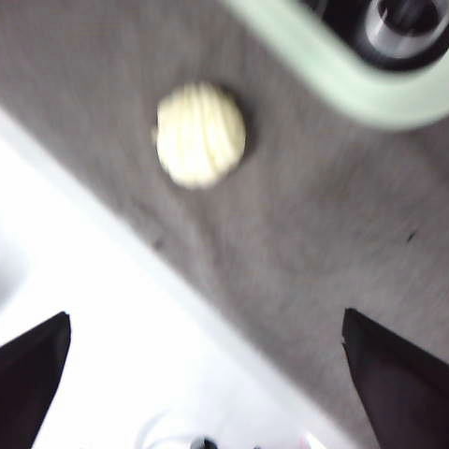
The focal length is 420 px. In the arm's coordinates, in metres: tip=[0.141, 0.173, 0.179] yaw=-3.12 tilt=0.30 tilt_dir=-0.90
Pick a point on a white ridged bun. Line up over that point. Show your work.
White ridged bun: at (200, 136)
Going straight down, the gripper lands at: (249, 237)
Error right in the image ≈ -0.028 m
Error up in the image ≈ 0.063 m
Image right, in the arm's axes = (cos(yaw), sin(yaw)) = (cos(-3.12), sin(-3.12)) = (-1.000, -0.022)
Image up, in the arm's axes = (-sin(yaw), cos(yaw)) = (0.022, -1.000)
Move = error right · image right + error up · image up = -0.028 · (-1.000, -0.022) + 0.063 · (0.022, -1.000) = (0.029, -0.062) m
Goal = tip + move = (0.141, 0.173) + (0.029, -0.062) = (0.170, 0.111) m
Distance to move = √(0.029² + (-0.062)²) = 0.068 m
Lined up already (within 0.02 m)? 0.068 ≥ 0.02, so no
